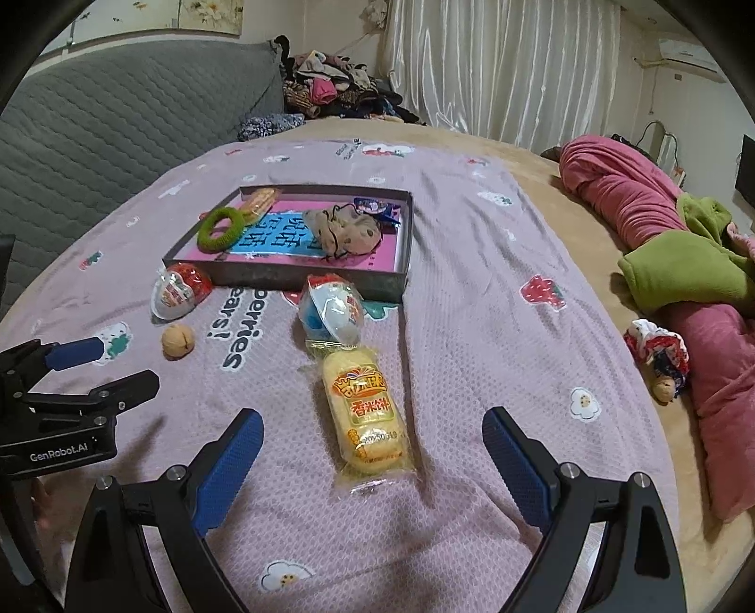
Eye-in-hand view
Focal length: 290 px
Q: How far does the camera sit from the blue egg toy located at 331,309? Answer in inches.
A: About 8.4 in from the camera.
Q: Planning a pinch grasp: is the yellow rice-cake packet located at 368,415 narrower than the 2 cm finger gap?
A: no
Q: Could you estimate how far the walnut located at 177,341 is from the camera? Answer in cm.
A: Its depth is about 21.3 cm.
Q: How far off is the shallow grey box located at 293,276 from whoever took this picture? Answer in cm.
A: I'd estimate 28.7 cm.
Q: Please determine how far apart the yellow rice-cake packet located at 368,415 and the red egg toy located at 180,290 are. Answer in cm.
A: Roughly 23.1 cm in a straight line.
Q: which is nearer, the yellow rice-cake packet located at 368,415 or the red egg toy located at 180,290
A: The yellow rice-cake packet is closer to the camera.
